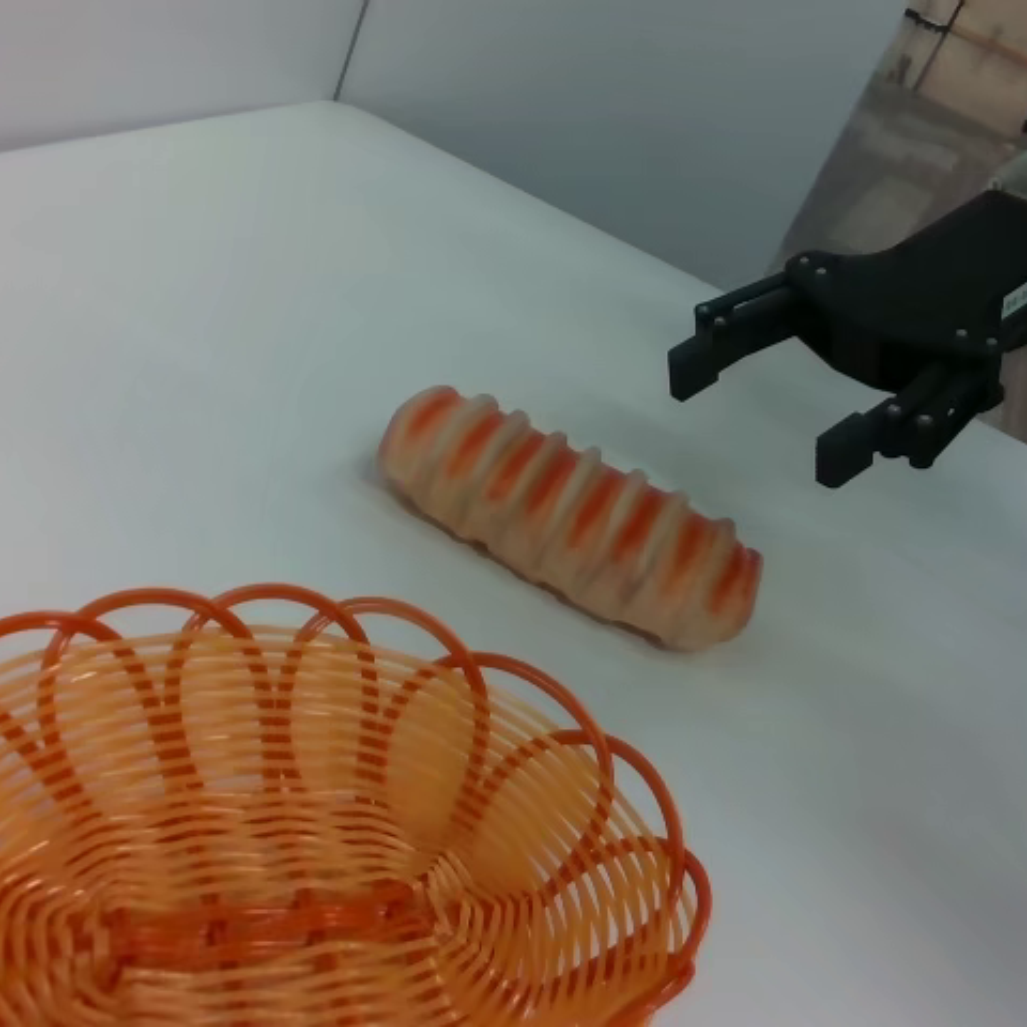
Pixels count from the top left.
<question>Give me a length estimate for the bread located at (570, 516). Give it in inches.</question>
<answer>5.4 in, roughly.</answer>
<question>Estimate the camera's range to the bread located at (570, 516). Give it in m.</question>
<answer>Depth: 0.436 m.</answer>
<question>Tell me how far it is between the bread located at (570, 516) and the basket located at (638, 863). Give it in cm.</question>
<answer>They're about 15.1 cm apart.</answer>
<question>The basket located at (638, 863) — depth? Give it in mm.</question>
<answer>Somewhere near 309 mm.</answer>
